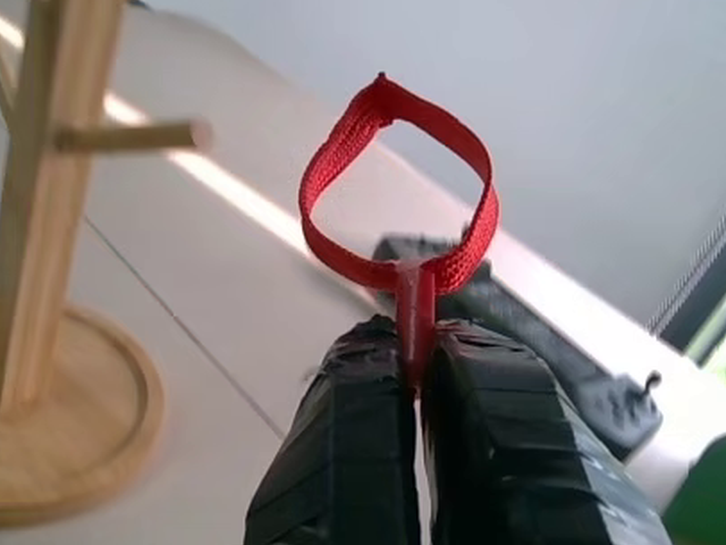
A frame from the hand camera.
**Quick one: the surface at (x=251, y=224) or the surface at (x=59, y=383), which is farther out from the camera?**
the surface at (x=251, y=224)

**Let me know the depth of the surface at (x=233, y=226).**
about 47 cm

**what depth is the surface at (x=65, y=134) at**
about 21 cm

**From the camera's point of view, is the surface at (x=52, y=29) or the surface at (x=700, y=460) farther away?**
the surface at (x=700, y=460)

